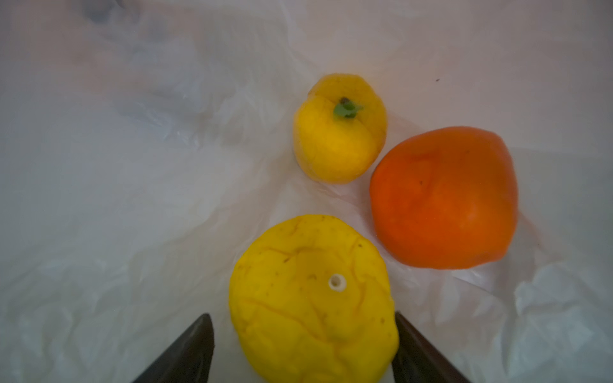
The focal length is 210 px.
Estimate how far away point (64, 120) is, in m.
0.166
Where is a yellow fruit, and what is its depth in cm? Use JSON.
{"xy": [311, 298], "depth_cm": 7.1}
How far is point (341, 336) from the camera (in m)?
0.067
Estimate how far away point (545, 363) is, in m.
0.127
